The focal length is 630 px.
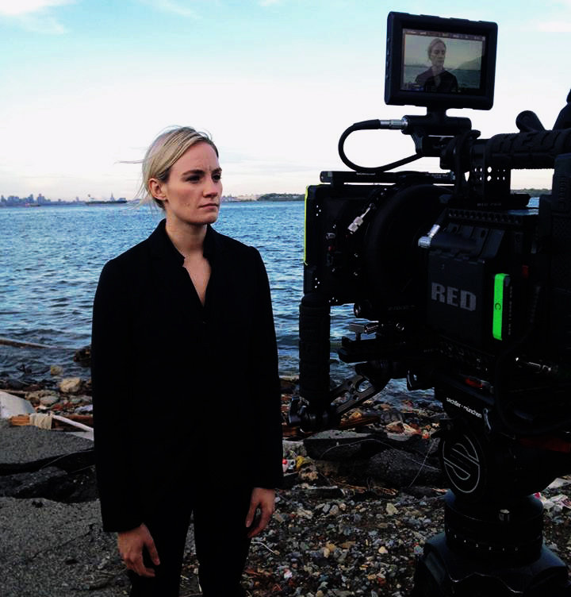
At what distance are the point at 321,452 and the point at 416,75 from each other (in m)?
3.58

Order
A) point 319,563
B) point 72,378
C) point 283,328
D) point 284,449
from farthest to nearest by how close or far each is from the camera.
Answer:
1. point 283,328
2. point 72,378
3. point 284,449
4. point 319,563

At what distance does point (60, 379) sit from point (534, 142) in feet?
36.1

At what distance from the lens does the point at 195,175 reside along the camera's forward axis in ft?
7.63

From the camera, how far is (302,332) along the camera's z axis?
10.2 feet

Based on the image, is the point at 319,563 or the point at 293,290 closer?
the point at 319,563

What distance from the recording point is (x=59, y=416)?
796 centimetres

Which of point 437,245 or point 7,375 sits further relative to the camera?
point 7,375

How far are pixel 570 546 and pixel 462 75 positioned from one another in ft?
9.94

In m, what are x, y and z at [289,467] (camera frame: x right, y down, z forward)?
(0.03, 1.50, 5.63)

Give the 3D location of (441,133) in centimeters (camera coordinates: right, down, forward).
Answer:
(77, -82, 313)

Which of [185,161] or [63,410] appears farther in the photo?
[63,410]

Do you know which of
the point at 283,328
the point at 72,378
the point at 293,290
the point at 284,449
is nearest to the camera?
the point at 284,449

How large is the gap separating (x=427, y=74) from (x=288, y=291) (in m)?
21.2

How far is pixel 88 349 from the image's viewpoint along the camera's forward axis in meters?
13.7

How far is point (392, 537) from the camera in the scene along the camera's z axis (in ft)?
13.6

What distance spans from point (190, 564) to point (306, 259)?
206 cm

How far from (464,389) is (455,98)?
142 centimetres

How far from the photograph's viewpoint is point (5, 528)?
4230mm

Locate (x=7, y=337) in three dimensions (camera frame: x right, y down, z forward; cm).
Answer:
(-720, 100, 1636)

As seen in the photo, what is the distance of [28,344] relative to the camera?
1503cm

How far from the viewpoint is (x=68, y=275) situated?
31.6 m

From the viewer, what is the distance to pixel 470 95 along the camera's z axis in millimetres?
3143
